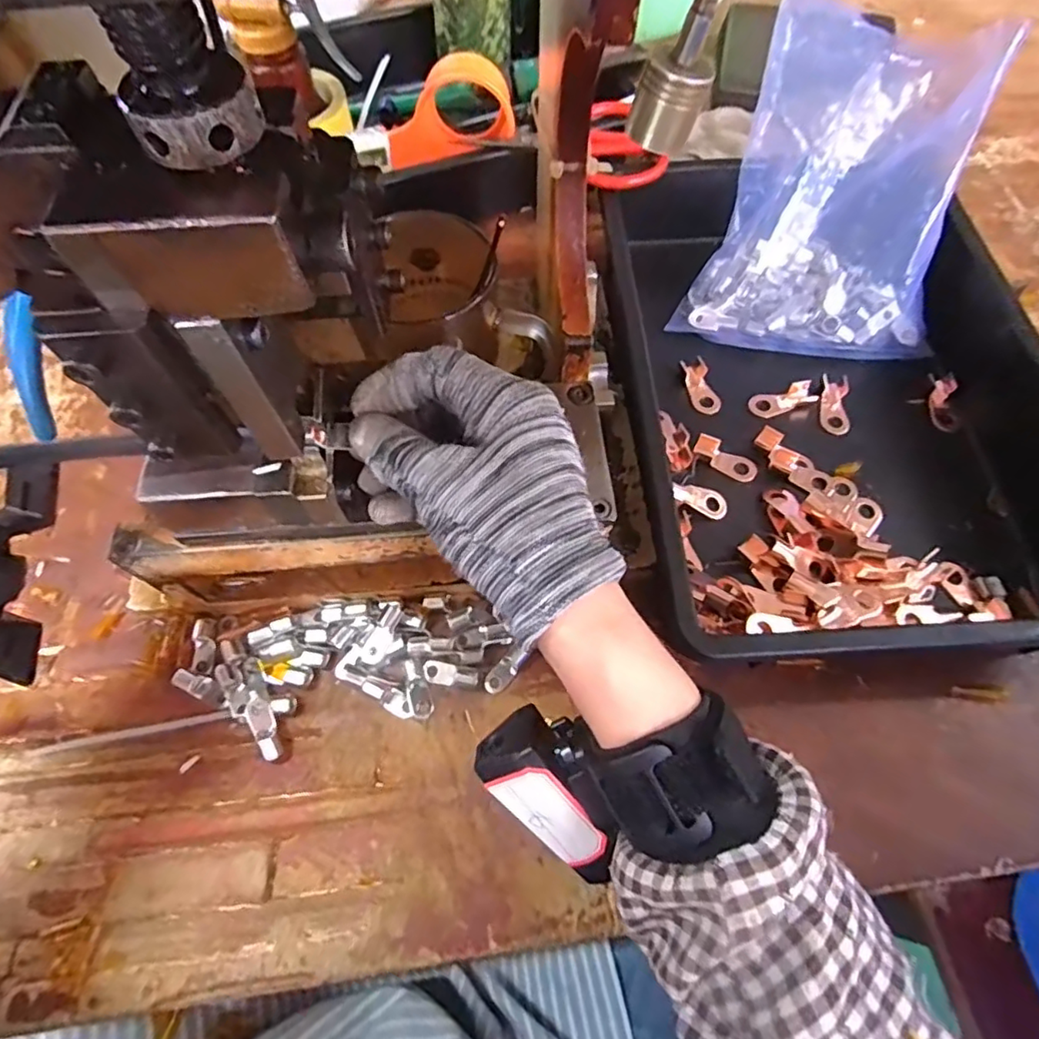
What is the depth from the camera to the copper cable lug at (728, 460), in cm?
38.4
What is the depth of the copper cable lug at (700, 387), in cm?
41.3
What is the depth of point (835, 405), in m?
0.40
